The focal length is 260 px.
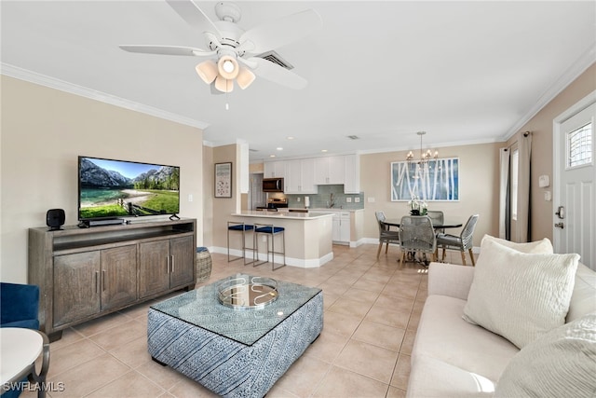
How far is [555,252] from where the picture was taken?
9.19ft

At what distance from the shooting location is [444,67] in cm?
233

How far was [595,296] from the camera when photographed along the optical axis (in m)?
1.11

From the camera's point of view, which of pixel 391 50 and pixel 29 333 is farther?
pixel 391 50

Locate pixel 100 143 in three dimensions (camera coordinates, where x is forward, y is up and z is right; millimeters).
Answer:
(2898, 631, -2235)

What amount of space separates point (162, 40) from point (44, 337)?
2.01m

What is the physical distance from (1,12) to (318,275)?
3.98 meters

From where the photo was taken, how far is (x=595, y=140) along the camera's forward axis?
210 centimetres

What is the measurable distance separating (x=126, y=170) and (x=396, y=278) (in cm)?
380

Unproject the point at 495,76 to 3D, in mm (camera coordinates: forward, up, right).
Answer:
(2521, 1199, 1945)

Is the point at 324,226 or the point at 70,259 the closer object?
the point at 70,259

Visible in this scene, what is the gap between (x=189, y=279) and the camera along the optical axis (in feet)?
10.6

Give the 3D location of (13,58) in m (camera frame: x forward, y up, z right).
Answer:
(2.14, 1.18, -2.38)

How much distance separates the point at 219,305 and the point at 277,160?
6003 mm

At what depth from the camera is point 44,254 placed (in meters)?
2.11

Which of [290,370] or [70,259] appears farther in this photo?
[70,259]

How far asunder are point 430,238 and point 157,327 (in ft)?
12.3

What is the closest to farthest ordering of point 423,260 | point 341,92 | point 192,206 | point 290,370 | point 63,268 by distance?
point 290,370
point 63,268
point 341,92
point 192,206
point 423,260

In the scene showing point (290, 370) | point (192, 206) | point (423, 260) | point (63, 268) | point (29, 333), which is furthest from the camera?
point (423, 260)

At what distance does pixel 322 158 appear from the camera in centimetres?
696

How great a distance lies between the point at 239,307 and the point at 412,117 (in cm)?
350

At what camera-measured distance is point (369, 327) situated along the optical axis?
2.38 m

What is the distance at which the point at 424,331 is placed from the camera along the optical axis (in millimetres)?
1484
